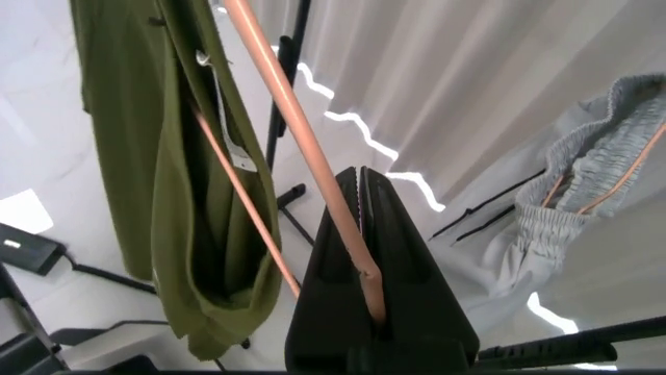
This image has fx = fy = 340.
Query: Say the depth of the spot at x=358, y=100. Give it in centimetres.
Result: about 154.2cm
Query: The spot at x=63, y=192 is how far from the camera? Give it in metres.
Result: about 1.125m
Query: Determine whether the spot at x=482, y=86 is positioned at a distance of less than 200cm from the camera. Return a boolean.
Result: true
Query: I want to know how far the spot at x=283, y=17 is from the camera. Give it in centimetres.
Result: about 155.3cm
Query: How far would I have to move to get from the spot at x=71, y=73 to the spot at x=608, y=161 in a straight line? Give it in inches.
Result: about 69.4in
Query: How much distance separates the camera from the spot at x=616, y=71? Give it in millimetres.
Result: about 792mm
